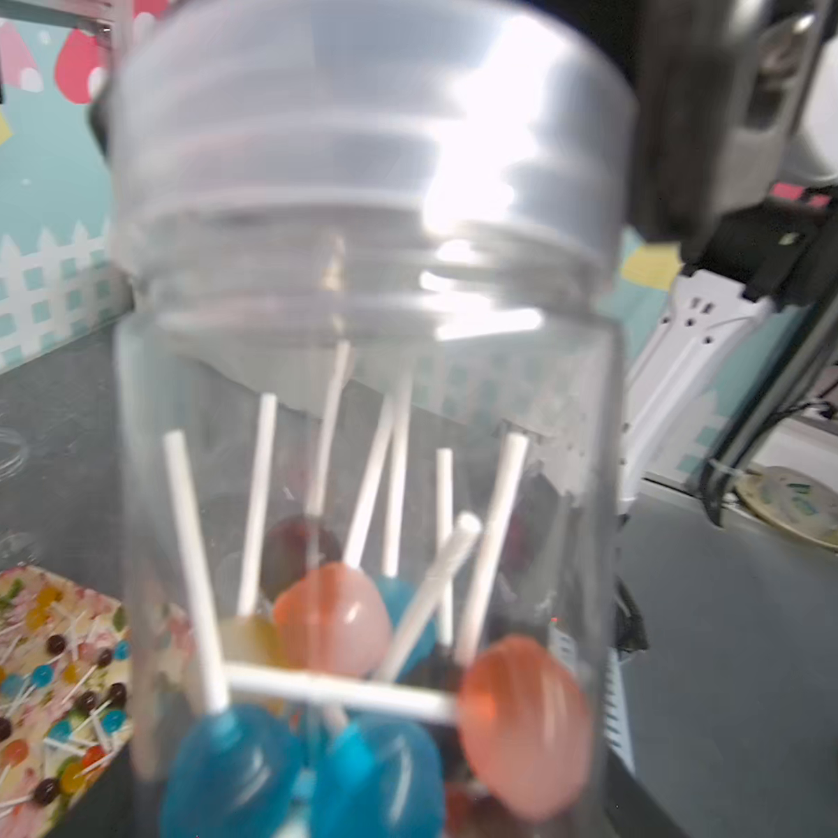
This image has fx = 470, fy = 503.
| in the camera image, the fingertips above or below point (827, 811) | above |
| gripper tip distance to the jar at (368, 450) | 0.057 meters |
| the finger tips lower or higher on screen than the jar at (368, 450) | lower |
